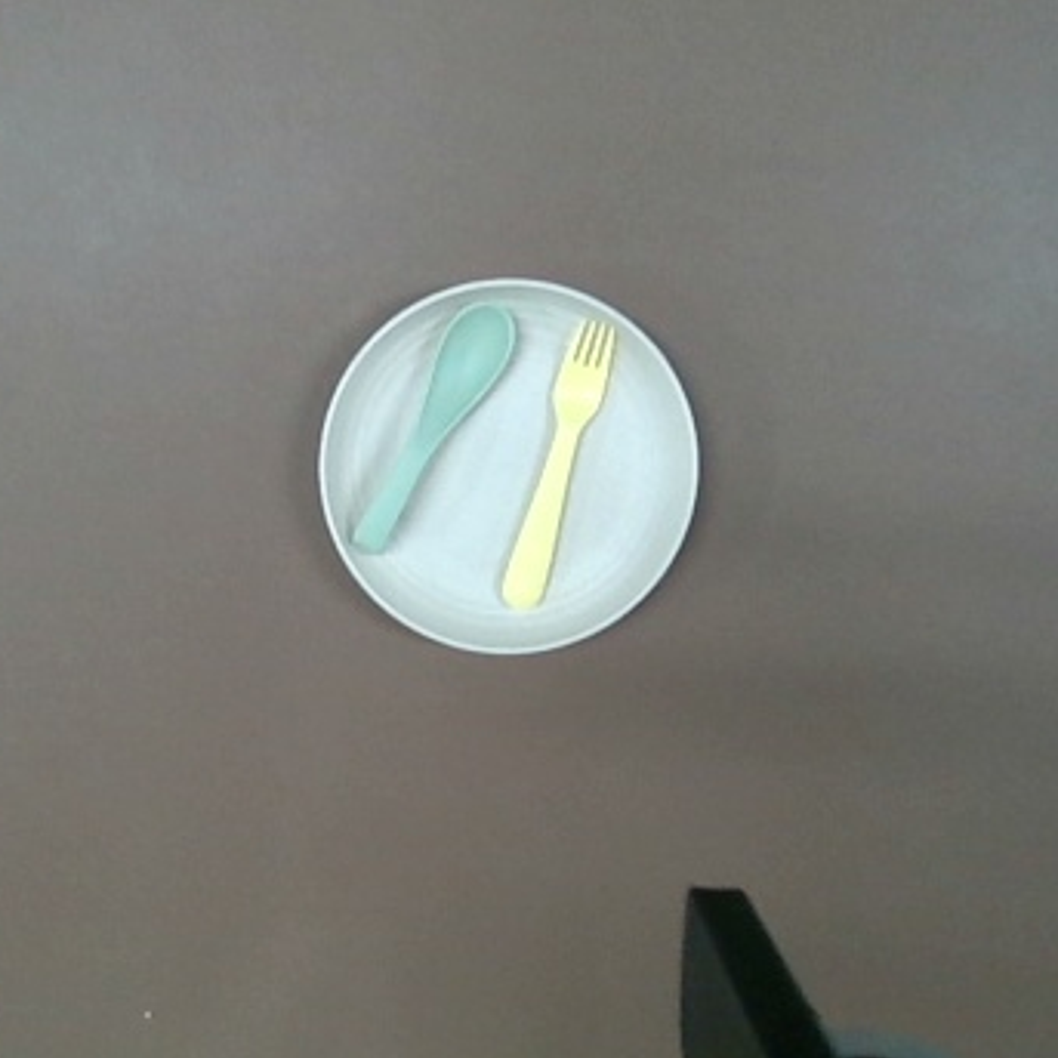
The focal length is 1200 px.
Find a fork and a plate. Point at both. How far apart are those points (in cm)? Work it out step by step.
Fork: at (587, 365), depth ≈ 63.3 cm
Plate: at (436, 581), depth ≈ 65.9 cm
Offset across the image ≈ 14.0 cm
Depth offset = 65.9 - 63.3 = 2.6 cm
Total distance = √(offset across the image² + depth offset²) = √(14.0² + 2.6²) = 14.2 cm
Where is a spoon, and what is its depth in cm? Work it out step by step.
Pixel: (476, 343)
Opposite edges: (385, 547), (495, 305)
Size in pixels = √((495 - 385)² + (547 - 305)²) = 266 px
Physical size ≈ 14.3 cm
Distance from the camera = focal length × physical size / size in pixels = 1200 × 14.3 / 266 = 64.5 cm
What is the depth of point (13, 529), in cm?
67.0
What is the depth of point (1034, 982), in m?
0.683
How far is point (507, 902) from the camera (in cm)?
69.0
